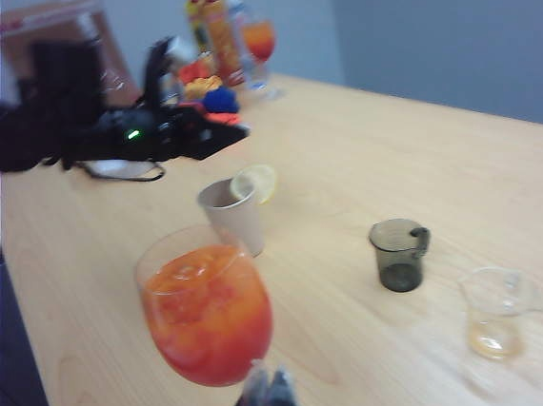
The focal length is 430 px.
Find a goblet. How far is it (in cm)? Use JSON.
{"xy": [206, 309], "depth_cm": 24.1}
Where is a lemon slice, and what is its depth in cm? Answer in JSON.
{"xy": [253, 182], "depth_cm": 54.6}
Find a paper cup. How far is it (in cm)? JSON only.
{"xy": [233, 217], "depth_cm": 52.0}
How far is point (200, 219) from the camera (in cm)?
68.2
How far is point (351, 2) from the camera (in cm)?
196.2
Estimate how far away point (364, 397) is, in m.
0.379
